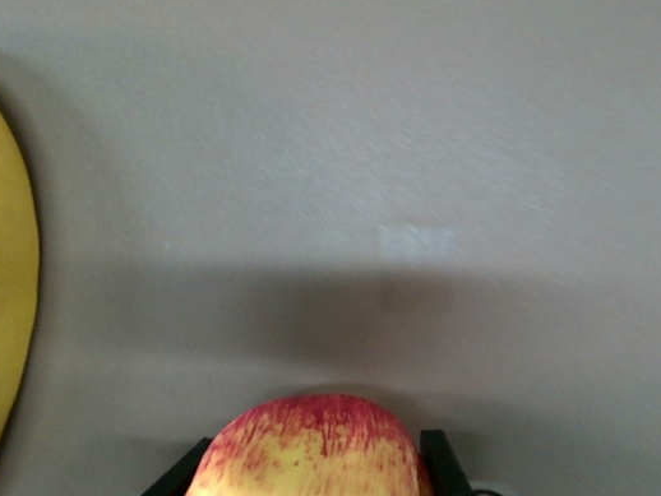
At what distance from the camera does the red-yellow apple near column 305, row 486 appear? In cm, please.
10.1 centimeters.
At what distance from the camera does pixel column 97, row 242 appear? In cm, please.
17.7 centimeters.
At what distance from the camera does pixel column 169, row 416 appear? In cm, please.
17.5 centimeters.
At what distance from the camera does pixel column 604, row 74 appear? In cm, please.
15.9 centimeters.
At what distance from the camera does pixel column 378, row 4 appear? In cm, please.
16.6 centimeters.
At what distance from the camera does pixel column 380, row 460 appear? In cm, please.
10.9 centimeters.
